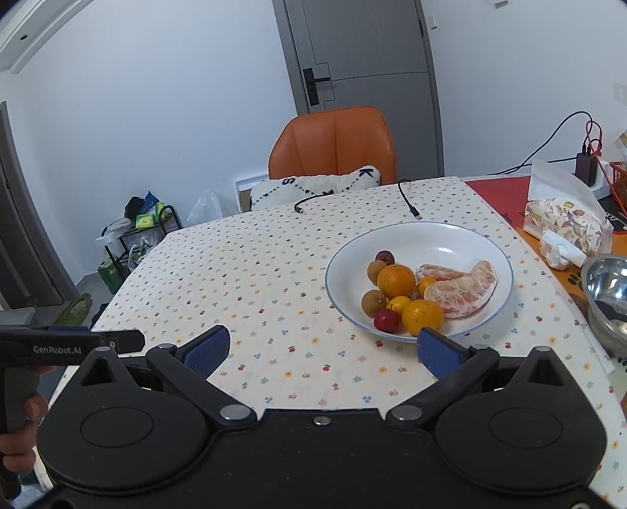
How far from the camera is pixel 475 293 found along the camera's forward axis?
10.47 inches

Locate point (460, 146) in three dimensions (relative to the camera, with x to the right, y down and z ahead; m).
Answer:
(0.790, -0.643, 1.463)

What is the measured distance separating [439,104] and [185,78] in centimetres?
161.1

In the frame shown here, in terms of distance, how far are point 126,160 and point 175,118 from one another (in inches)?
20.16

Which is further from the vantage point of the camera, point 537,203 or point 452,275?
point 537,203

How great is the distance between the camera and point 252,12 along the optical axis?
125.4cm

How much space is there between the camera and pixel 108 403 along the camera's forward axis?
48 millimetres

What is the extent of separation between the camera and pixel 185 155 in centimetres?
171.5

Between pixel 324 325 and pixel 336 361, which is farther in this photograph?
pixel 324 325

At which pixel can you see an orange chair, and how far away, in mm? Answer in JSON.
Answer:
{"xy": [333, 144], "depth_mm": 1008}

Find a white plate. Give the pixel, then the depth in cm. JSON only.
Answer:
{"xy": [462, 239], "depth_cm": 34.6}

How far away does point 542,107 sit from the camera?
692 millimetres

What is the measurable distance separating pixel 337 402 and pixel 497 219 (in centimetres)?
37.9

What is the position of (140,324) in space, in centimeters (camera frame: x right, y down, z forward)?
(-27.7, 10.0, 37.4)

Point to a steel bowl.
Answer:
(607, 290)

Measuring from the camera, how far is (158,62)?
1359 mm

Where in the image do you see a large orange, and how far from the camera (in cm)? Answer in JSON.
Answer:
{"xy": [395, 280], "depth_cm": 29.6}

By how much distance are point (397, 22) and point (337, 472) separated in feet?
6.506

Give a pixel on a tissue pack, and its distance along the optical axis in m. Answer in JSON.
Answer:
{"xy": [564, 219], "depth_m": 0.300}

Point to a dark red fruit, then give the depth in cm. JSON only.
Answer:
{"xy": [385, 256], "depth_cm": 35.4}

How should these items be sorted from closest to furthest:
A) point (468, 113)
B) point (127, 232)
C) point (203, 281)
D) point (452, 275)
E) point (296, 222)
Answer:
point (452, 275) < point (203, 281) < point (296, 222) < point (468, 113) < point (127, 232)

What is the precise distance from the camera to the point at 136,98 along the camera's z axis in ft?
4.815

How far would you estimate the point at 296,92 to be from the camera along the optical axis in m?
1.543
